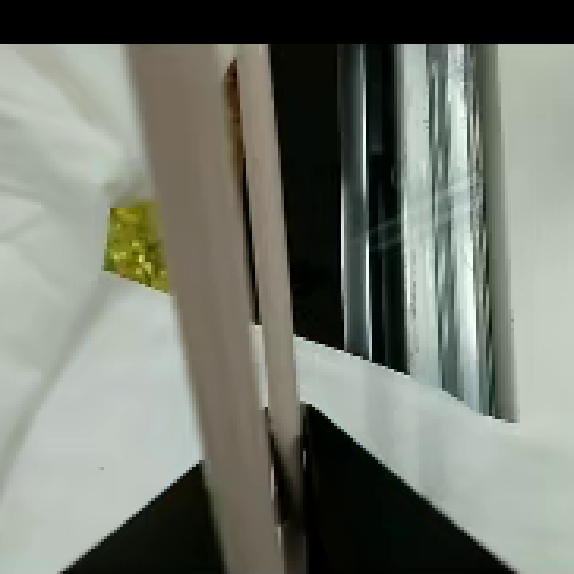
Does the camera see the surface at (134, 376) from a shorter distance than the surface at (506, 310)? Yes
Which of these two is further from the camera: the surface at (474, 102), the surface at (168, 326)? The surface at (474, 102) is further.
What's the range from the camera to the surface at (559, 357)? Depth: 31.8 cm.
